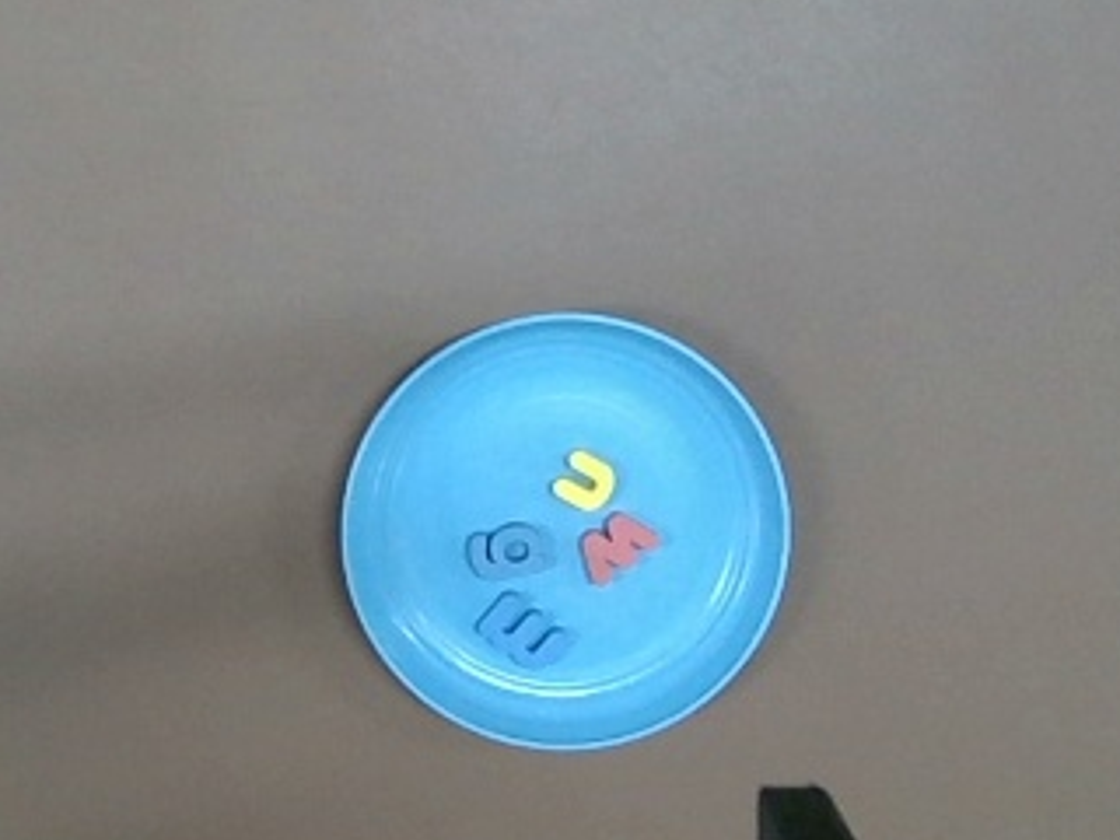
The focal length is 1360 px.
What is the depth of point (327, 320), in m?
0.612
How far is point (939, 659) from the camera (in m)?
0.626
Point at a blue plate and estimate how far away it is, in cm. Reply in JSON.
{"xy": [565, 502], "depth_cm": 61.6}
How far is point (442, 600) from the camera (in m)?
0.620
